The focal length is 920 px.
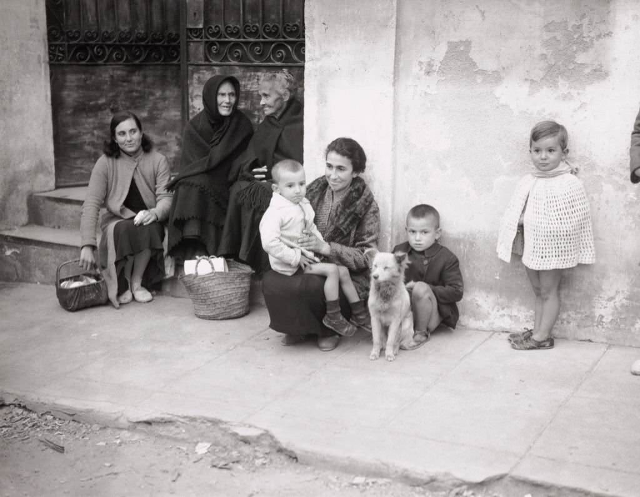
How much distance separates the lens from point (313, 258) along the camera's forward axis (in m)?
5.55

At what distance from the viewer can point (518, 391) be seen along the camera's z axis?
4.88 m

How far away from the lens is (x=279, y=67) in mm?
7930

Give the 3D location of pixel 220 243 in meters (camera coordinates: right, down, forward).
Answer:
(-0.70, -0.04, 6.52)

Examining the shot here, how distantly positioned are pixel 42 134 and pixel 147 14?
1.48m

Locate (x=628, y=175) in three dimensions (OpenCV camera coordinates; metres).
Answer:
(1.79, -0.43, 5.32)

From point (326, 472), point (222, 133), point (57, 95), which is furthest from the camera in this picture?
point (57, 95)

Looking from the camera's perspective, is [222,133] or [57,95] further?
[57,95]

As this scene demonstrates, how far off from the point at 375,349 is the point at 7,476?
2.18 m

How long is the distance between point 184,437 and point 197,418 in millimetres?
116

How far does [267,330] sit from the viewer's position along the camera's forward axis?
611 centimetres

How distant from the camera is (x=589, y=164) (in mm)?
5414

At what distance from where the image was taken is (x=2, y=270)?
776 centimetres

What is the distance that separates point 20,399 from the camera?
5.09 meters

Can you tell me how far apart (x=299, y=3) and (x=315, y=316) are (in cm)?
331

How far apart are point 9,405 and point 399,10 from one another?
332cm

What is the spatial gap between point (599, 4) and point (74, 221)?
4701 mm

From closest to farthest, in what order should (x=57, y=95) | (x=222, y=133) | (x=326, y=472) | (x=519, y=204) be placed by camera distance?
1. (x=326, y=472)
2. (x=519, y=204)
3. (x=222, y=133)
4. (x=57, y=95)

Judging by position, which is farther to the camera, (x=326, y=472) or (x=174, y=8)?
(x=174, y=8)

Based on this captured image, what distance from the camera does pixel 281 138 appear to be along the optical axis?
22.1 feet

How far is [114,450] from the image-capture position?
457 centimetres

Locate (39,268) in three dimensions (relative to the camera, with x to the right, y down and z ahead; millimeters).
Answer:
(-2313, 168, 7574)

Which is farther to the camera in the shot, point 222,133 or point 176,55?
point 176,55
